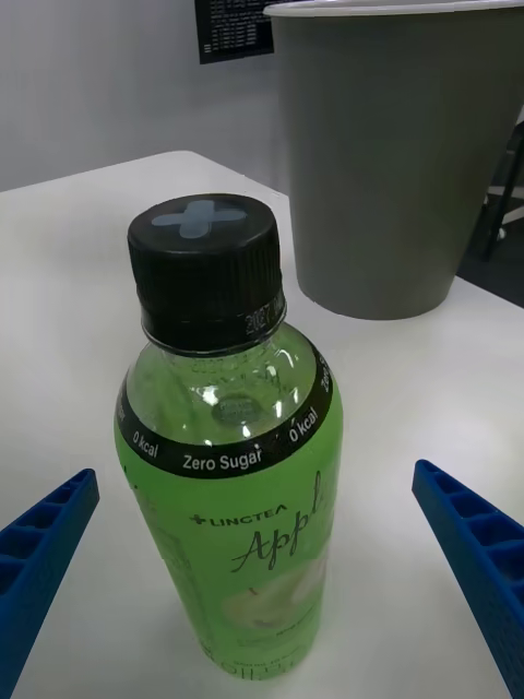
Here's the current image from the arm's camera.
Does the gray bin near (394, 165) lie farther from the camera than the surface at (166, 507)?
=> yes
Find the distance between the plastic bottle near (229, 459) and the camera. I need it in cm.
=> About 9.3 cm from the camera.
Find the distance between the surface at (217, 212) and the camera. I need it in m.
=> Approximately 0.087 m.
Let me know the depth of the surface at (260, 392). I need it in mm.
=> Its depth is about 95 mm.
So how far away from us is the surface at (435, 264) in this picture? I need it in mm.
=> 363 mm.
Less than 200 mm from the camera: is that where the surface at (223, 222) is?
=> yes
